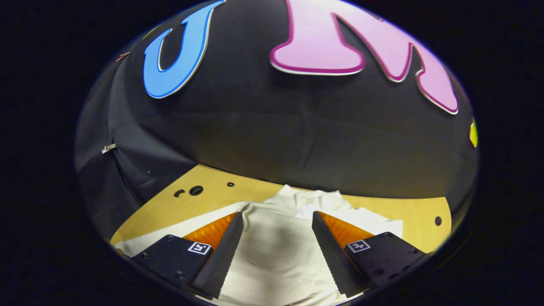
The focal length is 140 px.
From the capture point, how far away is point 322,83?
149 millimetres

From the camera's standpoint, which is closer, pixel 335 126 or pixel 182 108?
pixel 335 126

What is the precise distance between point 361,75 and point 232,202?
434 millimetres

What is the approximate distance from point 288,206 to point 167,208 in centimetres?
39.0

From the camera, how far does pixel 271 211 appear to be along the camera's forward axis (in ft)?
1.016

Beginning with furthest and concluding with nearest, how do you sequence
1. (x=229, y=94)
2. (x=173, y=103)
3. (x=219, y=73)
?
(x=173, y=103), (x=229, y=94), (x=219, y=73)

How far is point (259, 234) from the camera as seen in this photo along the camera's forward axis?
25.1cm

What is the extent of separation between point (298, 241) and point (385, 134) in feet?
0.920

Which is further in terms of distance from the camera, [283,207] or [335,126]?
[283,207]

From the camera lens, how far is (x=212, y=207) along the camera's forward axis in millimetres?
345

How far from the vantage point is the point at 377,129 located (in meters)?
0.170

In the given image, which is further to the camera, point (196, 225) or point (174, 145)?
point (174, 145)

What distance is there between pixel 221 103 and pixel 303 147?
18.1cm

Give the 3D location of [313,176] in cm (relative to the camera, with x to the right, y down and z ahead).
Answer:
(10.1, 5.6, 32.2)

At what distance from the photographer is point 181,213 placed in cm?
31.1

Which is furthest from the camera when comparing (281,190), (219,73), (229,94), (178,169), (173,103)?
(178,169)

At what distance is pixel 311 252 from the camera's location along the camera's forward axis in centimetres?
19.8

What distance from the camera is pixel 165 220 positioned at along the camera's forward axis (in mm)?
275

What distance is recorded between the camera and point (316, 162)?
0.912ft

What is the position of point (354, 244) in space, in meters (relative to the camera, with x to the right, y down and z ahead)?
(0.055, 0.067, 0.062)

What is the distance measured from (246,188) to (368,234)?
0.384 meters

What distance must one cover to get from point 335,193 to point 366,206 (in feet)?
0.357

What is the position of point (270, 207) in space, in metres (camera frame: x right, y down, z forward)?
(-0.004, 0.146, 0.322)
